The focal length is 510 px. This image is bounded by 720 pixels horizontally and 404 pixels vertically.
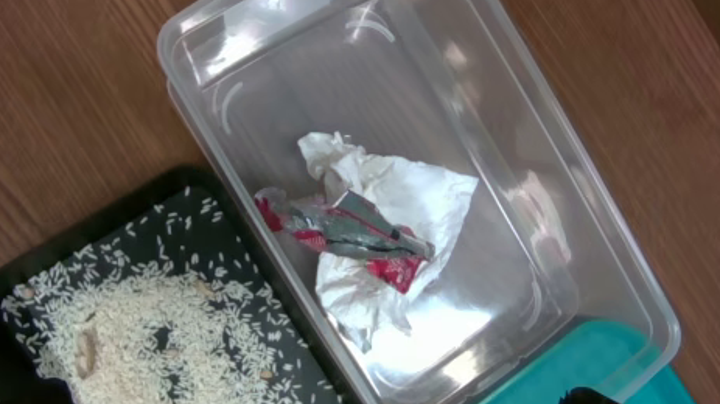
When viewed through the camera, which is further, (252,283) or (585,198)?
(252,283)

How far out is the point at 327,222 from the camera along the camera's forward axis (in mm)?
272

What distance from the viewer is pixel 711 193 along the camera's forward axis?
1.500ft

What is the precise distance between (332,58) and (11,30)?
0.231m

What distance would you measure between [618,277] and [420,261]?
0.408 feet

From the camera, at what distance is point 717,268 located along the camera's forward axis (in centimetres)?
45.2

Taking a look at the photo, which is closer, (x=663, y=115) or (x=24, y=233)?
(x=24, y=233)

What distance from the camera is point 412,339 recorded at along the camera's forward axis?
38.5 cm

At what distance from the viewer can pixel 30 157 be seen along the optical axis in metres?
0.339

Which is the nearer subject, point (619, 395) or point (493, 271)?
point (619, 395)

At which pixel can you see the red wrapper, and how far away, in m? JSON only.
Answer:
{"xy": [341, 236], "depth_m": 0.285}

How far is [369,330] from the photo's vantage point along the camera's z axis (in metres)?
0.338

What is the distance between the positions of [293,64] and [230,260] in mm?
154

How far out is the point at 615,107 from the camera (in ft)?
1.460

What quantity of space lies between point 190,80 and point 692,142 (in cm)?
41.9

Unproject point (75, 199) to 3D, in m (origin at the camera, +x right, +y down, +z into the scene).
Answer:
(-0.202, -0.002, 0.343)

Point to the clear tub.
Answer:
(535, 182)

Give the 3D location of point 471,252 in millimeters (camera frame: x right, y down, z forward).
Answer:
(87, 40, 402)

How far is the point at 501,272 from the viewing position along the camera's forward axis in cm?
40.5
